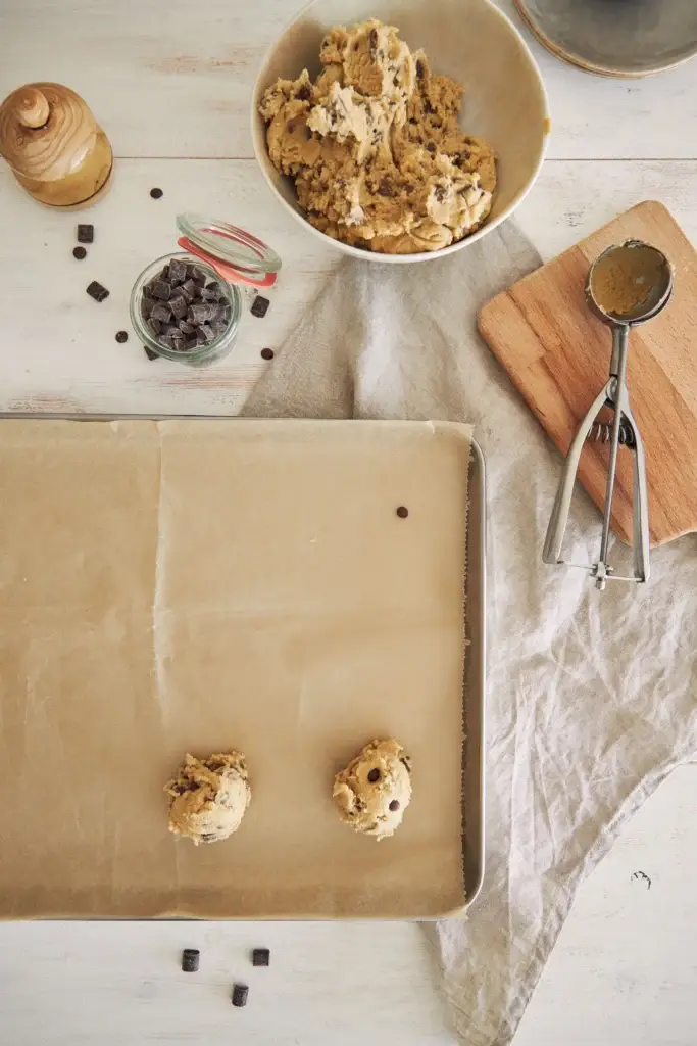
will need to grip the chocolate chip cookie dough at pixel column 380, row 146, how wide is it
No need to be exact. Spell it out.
Thirteen centimetres.
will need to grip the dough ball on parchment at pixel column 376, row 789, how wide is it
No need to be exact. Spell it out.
Five centimetres.
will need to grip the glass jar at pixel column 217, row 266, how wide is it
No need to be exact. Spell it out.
Six centimetres.
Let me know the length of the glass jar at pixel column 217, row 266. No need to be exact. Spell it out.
Nine centimetres.
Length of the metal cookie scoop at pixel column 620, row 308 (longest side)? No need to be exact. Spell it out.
Twenty-one centimetres.
